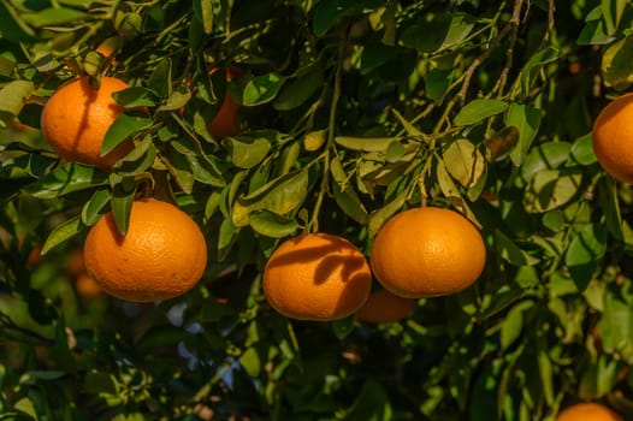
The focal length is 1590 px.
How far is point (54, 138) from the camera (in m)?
0.905
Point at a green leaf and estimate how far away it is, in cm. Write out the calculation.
Pixel: (66, 181)
Edges: (23, 190), (104, 173)
Apparent size = √((104 - 23)² + (190 - 173)²) = 83 px
True size ≈ 4.9 cm
Distance from the camera = focal length · true size / apparent size = 1590 · 4.9 / 83 = 93.9 cm
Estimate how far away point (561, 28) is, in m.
1.144
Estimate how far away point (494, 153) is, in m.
0.888
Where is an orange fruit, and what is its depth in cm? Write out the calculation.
Pixel: (147, 253)
Edges: (86, 260), (206, 245)
Apparent size = √((206 - 86)² + (260 - 245)²) = 121 px
True size ≈ 7.0 cm
Distance from the camera = focal length · true size / apparent size = 1590 · 7.0 / 121 = 92.0 cm
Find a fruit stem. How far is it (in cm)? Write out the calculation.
Pixel: (329, 141)
Edges: (314, 230), (343, 40)
Apparent size = √((343 - 314)² + (230 - 40)²) = 192 px
True size ≈ 11.8 cm
Distance from the camera = focal length · true size / apparent size = 1590 · 11.8 / 192 = 97.7 cm
